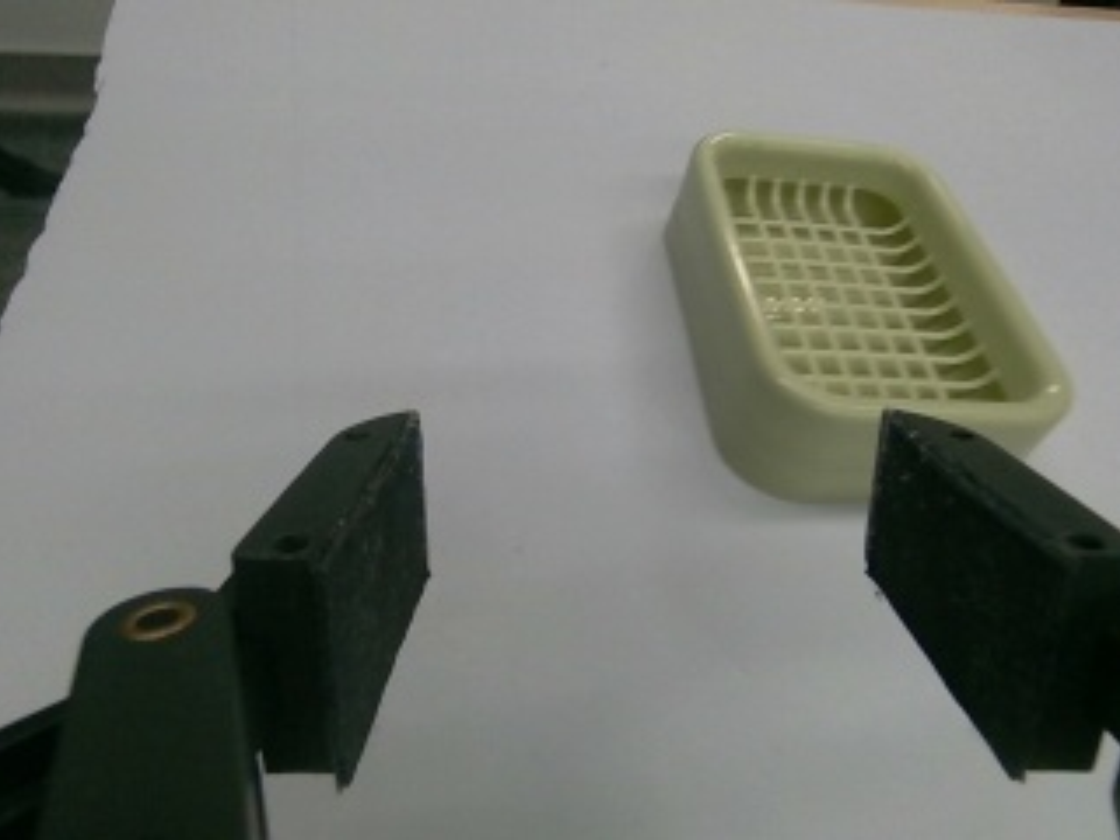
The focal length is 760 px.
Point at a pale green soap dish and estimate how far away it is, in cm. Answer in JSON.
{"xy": [855, 313], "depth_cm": 22.9}
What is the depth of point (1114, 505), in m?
0.210
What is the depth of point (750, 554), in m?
0.186
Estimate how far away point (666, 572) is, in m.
0.181
